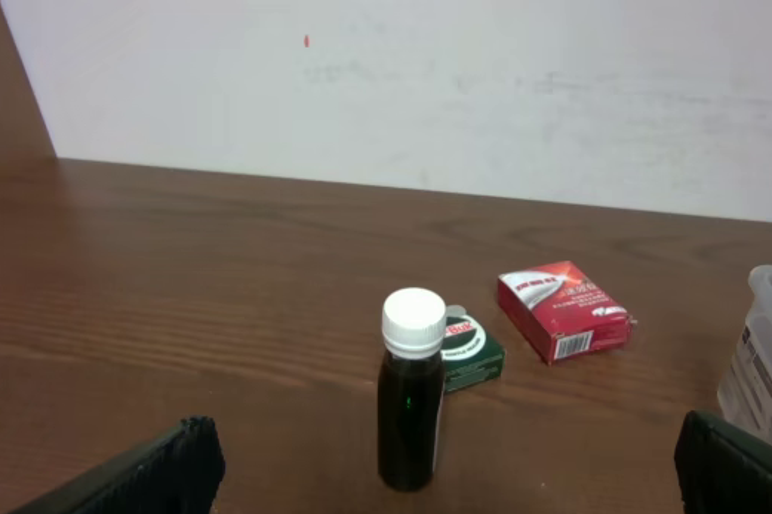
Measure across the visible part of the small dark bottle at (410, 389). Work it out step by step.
Real span ≈ 3.0 cm
Edge pixels: (378, 389), (442, 390)
Span in pixels = √((442 - 378)² + (390 - 389)²) = 64 px
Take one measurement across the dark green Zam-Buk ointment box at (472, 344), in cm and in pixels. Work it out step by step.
Real span ≈ 4.8 cm
Edge pixels: (470, 315), (476, 383)
Span in pixels = √((476 - 470)² + (383 - 315)²) = 68 px
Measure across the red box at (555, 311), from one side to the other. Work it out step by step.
Real span ≈ 7.6 cm
Edge pixels: (514, 322), (610, 298)
Span in pixels = √((610 - 514)² + (322 - 298)²) = 99 px
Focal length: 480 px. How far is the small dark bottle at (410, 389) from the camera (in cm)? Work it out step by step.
Distance = focal length × real span / span in pixels = 480 × 3.0 / 64 = 22.5 cm
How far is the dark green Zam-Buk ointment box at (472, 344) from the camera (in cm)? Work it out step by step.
Distance = focal length × real span / span in pixels = 480 × 4.8 / 68 = 33.9 cm
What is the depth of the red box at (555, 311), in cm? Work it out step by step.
Distance = focal length × real span / span in pixels = 480 × 7.6 / 99 = 36.8 cm
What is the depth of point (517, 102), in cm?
54.8
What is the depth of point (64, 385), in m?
0.309
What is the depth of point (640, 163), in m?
0.572
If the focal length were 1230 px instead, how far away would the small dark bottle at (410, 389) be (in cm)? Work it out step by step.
Distance = focal length × real span / span in pixels = 1230 × 3.0 / 64 = 57.7 cm
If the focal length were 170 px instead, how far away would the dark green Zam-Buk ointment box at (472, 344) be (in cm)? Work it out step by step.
Distance = focal length × real span / span in pixels = 170 × 4.8 / 68 = 12.0 cm
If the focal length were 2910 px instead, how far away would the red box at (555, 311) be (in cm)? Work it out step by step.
Distance = focal length × real span / span in pixels = 2910 × 7.6 / 99 = 223.4 cm
